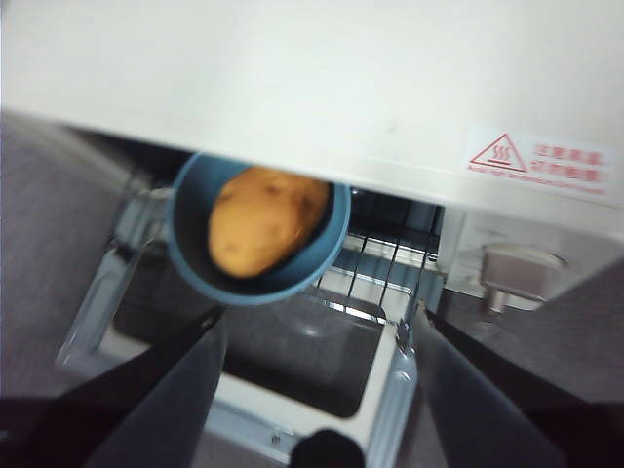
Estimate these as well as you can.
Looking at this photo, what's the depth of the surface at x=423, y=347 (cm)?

About 12.1cm from the camera.

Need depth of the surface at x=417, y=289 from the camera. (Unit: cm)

Roughly 33.9cm from the viewpoint.

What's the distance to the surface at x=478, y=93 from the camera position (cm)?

It's about 18.3cm away.

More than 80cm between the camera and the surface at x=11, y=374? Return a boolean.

false

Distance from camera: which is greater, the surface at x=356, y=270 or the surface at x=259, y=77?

The surface at x=356, y=270.

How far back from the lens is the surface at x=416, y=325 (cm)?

Roughly 12.8cm.

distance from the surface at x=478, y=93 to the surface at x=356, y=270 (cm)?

Close to 20.5cm.

